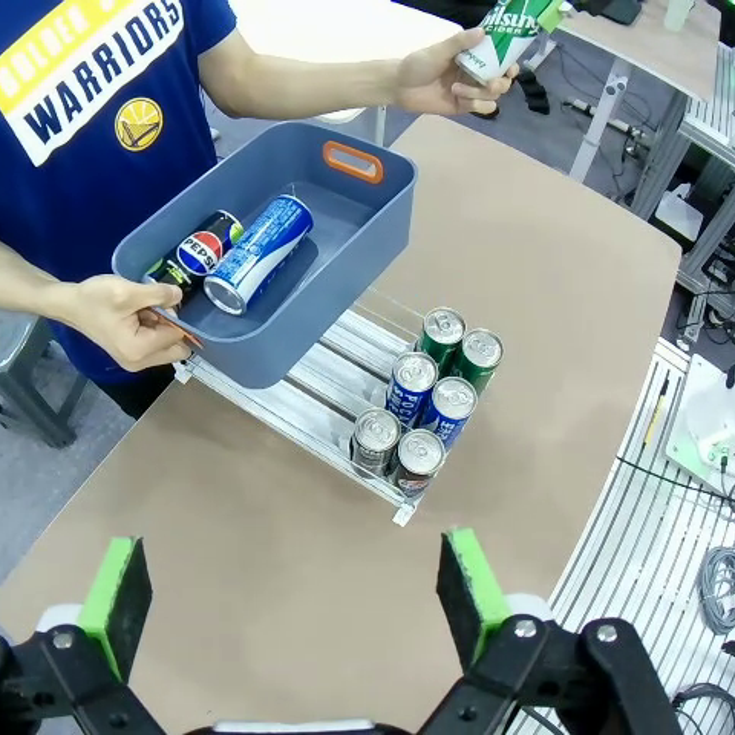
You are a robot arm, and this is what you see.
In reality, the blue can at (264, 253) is 4.4 cm wide.
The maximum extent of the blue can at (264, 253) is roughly 13.9 cm.
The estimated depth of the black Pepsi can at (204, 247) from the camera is 53.9 cm.
